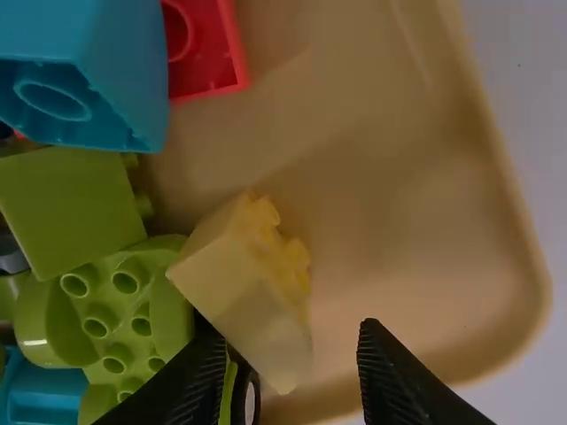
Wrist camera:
Prompt: how far away is the spot at column 116, row 66 from the camera in this shot
Response: 6.1 centimeters

Prompt: How far is the spot at column 491, row 192 from me, looking through this camera?
Response: 9.7 centimeters

Prompt: What's the as-the-crow-flies distance from the spot at column 373, row 403 to the spot at column 74, row 73?
Response: 9.6 centimeters

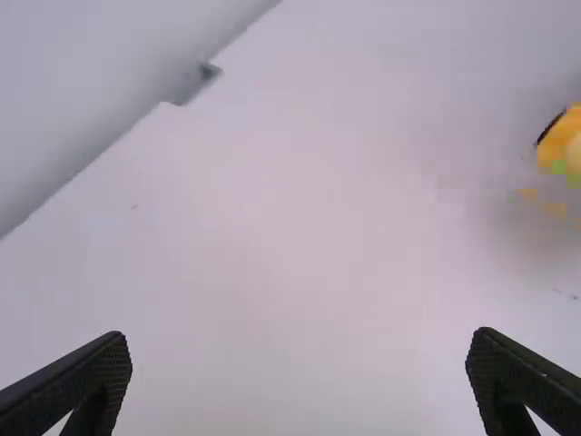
Prompt: how far away is the spot at column 339, row 178 from the camera in this shot
Response: 29.0 centimeters

Prompt: How far is the spot at column 292, row 54 from me, looking through this camera?
Response: 38.6 centimeters

Prompt: What's the as-the-crow-flies distance from the spot at column 292, row 54 to the spot at column 365, row 393?
Response: 33.9 centimeters

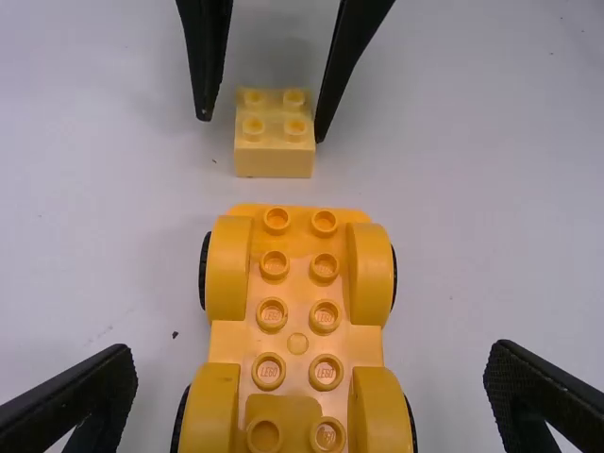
Prompt: how far away is the spot at column 220, row 337 from the camera in this shot
Response: 10.5 centimeters

Prompt: How far is the spot at column 437, row 363 from me, looking through this camera?
Response: 12.9 centimeters

Prompt: What's the as-the-crow-flies distance from the spot at column 341, row 382 to the spot at column 551, row 29?
Response: 27.0 centimeters

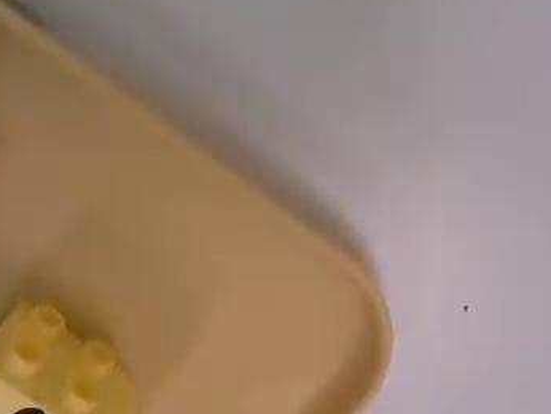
Prompt: how far away is the spot at column 223, row 110 from the camera in this shot
Response: 16.3 centimeters

Prompt: How far is the spot at column 179, row 203 from me, looking through this camera?
Response: 16.7 centimeters

Prompt: What's the as-the-crow-flies distance from the spot at column 223, row 110 to the spot at column 263, row 320?
Response: 6.0 centimeters

